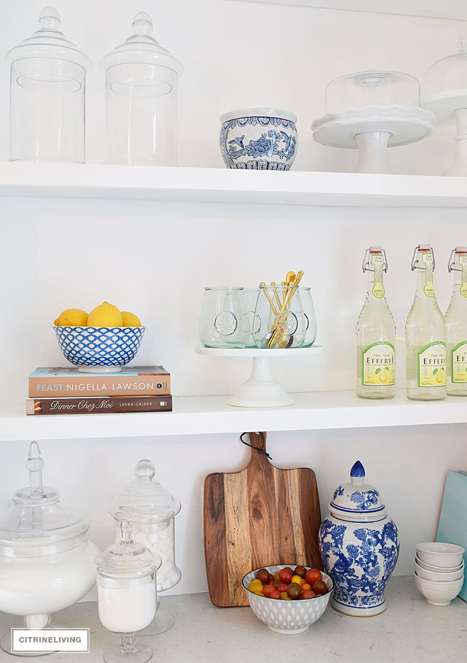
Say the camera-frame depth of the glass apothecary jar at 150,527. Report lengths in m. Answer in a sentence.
The depth of the glass apothecary jar at 150,527 is 1.74 meters.

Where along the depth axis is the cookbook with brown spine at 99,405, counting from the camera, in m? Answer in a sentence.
The camera is separated from the cookbook with brown spine at 99,405 by 1.64 meters.

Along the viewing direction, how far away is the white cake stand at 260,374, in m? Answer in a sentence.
Seen from the camera, the white cake stand at 260,374 lies at a depth of 1.76 meters.

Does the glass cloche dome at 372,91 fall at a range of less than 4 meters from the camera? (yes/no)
yes

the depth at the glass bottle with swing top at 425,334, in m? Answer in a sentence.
The glass bottle with swing top at 425,334 is at a depth of 1.86 meters.

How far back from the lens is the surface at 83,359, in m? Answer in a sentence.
As far as I can tell, the surface at 83,359 is 1.68 meters from the camera.

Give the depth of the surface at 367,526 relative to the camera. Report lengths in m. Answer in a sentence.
The estimated depth of the surface at 367,526 from the camera is 1.79 meters.

